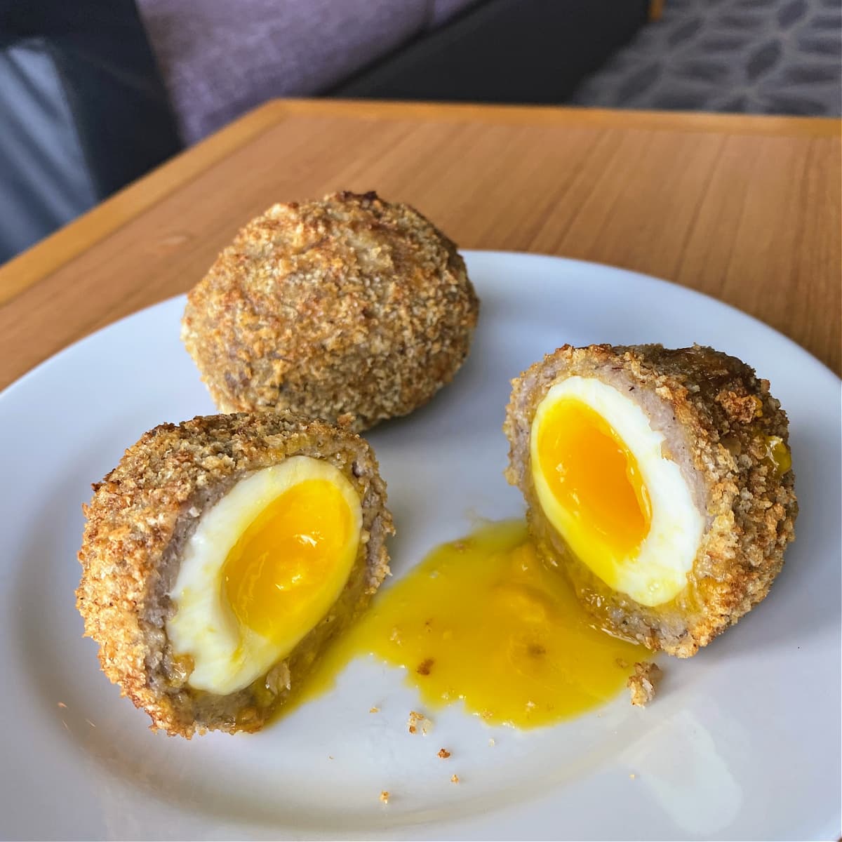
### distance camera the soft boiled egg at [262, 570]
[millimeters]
Close to 258 mm.

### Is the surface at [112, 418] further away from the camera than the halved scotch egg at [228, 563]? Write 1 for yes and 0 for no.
1

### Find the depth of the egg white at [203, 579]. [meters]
The depth is 0.242 m.

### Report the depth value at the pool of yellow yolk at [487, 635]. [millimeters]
Close to 272 mm.

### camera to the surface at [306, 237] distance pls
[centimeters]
Around 30.5 cm.

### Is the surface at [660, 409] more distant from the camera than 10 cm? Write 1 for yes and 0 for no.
1

